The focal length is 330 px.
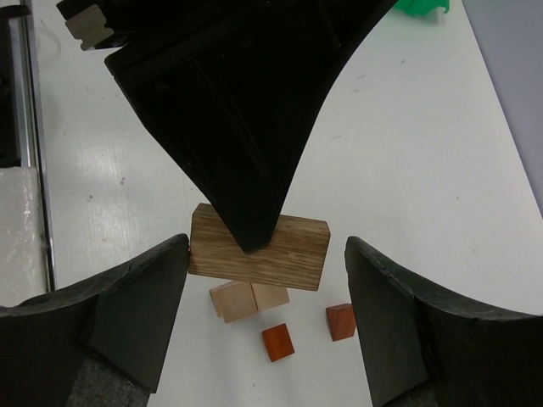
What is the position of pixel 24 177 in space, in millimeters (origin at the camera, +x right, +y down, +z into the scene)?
(-297, -28, 385)

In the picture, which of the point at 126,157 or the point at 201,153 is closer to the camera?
the point at 201,153

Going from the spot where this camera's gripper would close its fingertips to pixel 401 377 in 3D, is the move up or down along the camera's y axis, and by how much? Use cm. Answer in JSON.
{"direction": "down", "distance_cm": 2.5}

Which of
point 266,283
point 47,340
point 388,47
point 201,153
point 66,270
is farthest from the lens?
point 388,47

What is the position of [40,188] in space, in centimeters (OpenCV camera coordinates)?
(-28.3, -1.5, 39.2)

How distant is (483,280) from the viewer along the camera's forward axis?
1.581ft

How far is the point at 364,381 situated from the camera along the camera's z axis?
415 millimetres

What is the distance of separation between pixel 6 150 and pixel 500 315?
1.605ft

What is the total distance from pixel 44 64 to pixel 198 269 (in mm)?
439

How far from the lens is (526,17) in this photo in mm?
503

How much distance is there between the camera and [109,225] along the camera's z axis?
1.303 ft

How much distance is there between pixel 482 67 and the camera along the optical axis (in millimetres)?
578

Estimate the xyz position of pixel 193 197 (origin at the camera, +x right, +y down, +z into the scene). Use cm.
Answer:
(-10.9, -0.6, 42.5)

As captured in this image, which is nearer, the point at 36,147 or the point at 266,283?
the point at 266,283

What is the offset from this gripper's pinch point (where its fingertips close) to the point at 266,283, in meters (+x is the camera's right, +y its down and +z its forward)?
(0.000, 0.018, 0.000)

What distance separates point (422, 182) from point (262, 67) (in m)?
0.455

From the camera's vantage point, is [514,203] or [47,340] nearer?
[47,340]

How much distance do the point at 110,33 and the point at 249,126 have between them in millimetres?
48

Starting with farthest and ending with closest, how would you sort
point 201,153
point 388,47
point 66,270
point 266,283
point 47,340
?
point 388,47 → point 66,270 → point 266,283 → point 201,153 → point 47,340

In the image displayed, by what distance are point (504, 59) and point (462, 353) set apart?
0.655 meters

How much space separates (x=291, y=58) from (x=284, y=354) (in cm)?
36.1

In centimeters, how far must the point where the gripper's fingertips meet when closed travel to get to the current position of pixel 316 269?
2.5

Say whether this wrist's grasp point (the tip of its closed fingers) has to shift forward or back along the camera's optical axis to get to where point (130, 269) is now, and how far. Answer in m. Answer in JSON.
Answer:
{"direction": "back", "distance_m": 0.048}

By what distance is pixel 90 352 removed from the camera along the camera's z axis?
0.074m

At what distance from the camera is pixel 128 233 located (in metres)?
0.400

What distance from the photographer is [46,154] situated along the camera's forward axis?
40.2 centimetres

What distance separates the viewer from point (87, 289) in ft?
0.279
